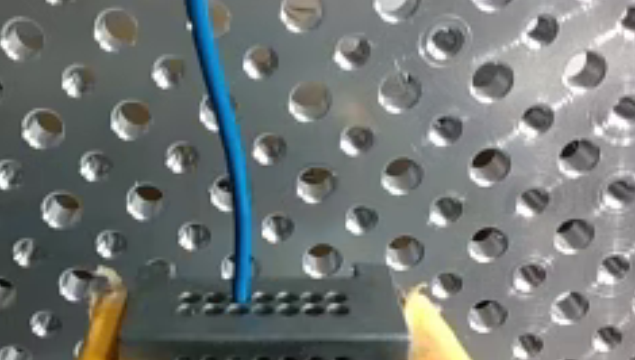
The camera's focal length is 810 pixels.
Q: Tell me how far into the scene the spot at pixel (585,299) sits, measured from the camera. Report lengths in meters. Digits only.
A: 0.209
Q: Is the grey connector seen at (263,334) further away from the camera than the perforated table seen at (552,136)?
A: no
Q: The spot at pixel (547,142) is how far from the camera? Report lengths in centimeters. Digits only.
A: 19.2
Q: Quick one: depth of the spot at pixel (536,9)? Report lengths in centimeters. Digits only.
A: 18.0
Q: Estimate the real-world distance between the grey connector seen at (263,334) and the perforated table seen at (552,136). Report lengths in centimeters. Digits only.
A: 10.4
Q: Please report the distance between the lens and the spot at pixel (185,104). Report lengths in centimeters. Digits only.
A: 18.1
